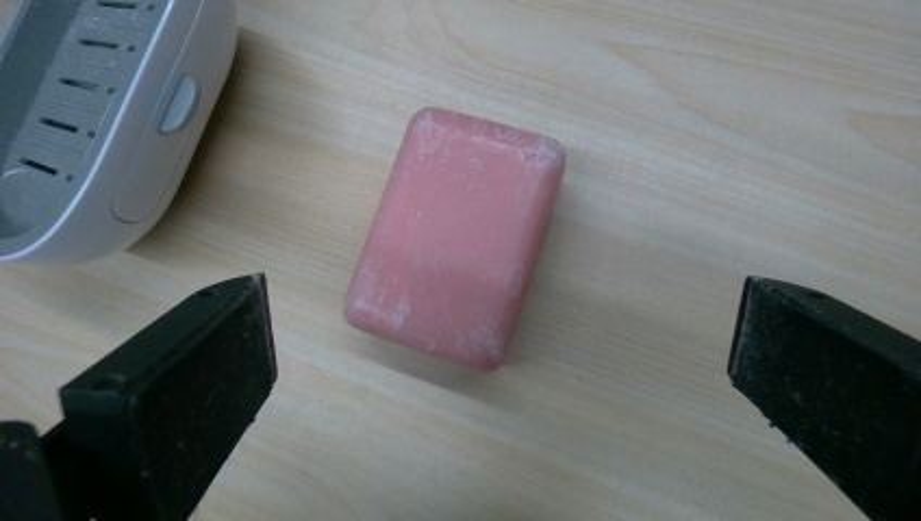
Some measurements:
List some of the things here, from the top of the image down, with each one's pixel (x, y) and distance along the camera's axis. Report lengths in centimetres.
1. gray plastic soap dish: [105, 105], 16.1 cm
2. pink soap bar: [448, 259], 14.3 cm

